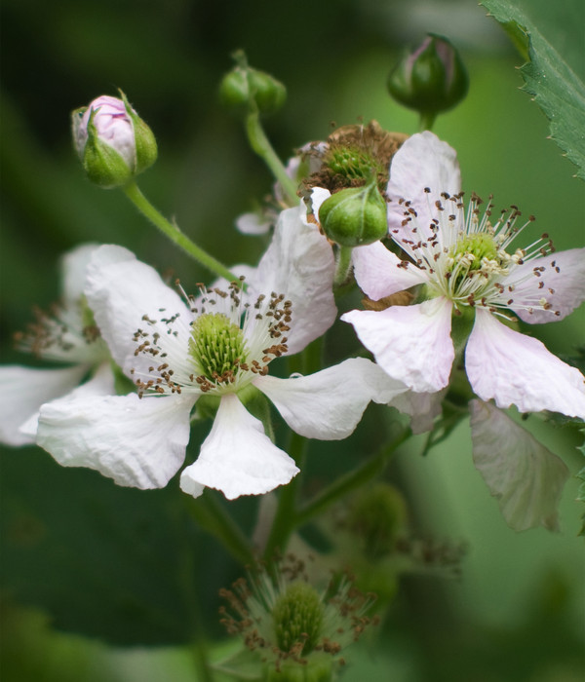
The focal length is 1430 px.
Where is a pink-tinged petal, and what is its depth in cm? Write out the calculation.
Pixel: (119, 436)
Edges: (39, 429), (187, 440)
Apparent size = sqrt((187 - 39)^2 + (440 - 429)^2) = 148 px
Physical size ≈ 1.3 cm
Distance from the camera = focal length * physical size / apparent size = 1430 * 1.3 / 148 = 12.6 cm
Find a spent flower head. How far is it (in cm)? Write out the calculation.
Pixel: (296, 620)
Edges: (222, 608), (363, 631)
Apparent size = sqrt((363 - 222)^2 + (631 - 608)^2) = 143 px
Physical size ≈ 1.4 cm
Distance from the camera = focal length * physical size / apparent size = 1430 * 1.4 / 143 = 14.0 cm
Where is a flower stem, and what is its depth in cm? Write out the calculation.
Pixel: (176, 234)
Edges: (123, 188), (239, 282)
Apparent size = sqrt((239 - 123)^2 + (282 - 188)^2) = 149 px
Physical size ≈ 1.4 cm
Distance from the camera = focal length * physical size / apparent size = 1430 * 1.4 / 149 = 13.4 cm
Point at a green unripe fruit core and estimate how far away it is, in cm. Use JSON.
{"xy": [297, 618], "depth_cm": 13.4}
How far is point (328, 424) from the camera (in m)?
0.123
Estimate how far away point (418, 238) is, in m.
0.130
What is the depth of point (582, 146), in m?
0.127
